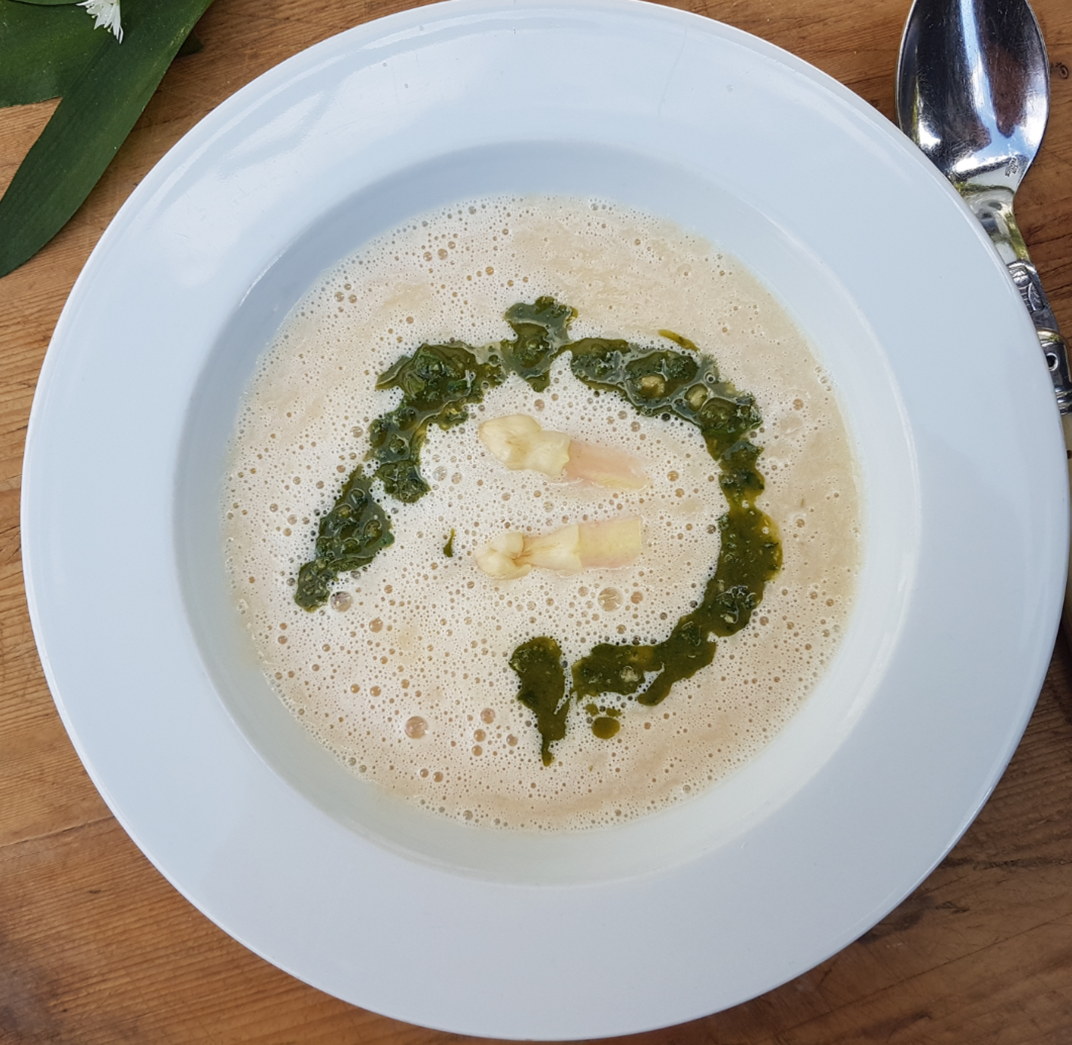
The green pesto swirl is approximately 9.9 cm in width.
